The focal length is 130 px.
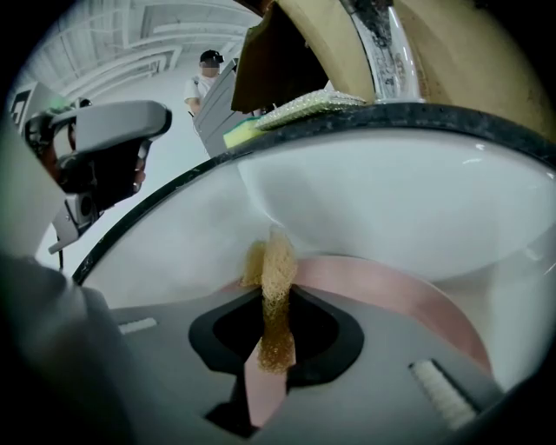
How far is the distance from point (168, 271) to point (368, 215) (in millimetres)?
231

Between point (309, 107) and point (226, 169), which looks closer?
point (309, 107)

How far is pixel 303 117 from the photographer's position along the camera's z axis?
87 mm

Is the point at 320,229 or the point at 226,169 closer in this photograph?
the point at 320,229

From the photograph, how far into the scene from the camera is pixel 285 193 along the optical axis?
0.156 m

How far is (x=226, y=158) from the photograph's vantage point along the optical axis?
0.182 metres

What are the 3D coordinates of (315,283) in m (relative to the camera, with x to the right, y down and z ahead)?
(0.037, 0.066, 0.127)

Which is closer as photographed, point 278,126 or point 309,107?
point 309,107

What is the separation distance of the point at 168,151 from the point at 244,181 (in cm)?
173.2

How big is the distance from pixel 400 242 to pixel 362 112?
0.344 feet

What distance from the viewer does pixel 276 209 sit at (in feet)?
0.591

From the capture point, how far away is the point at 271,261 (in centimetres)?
9.5

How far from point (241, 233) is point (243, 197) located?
0.057 meters

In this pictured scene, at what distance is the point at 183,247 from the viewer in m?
0.150

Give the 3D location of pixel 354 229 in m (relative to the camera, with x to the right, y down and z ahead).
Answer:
(0.070, 0.008, 0.116)

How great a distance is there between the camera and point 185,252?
0.149 metres

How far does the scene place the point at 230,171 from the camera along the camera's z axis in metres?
0.194

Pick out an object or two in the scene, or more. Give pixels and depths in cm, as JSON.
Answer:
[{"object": "tan-brown sponge", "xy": [276, 266], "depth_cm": 9.4}, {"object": "pink plate", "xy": [392, 295], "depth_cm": 8.9}]
